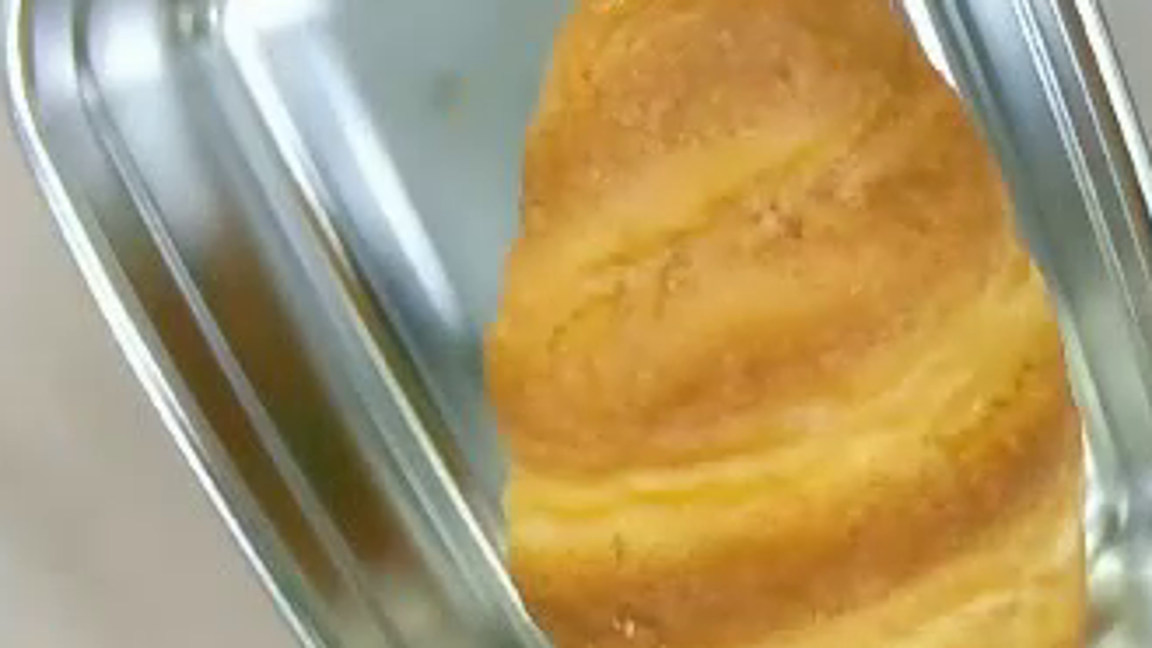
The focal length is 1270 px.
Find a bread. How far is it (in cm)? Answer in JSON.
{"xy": [779, 474], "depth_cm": 9.9}
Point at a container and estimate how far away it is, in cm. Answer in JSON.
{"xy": [267, 47], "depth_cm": 19.2}
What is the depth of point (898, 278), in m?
0.098
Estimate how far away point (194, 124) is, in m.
0.183
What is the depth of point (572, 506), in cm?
10.3
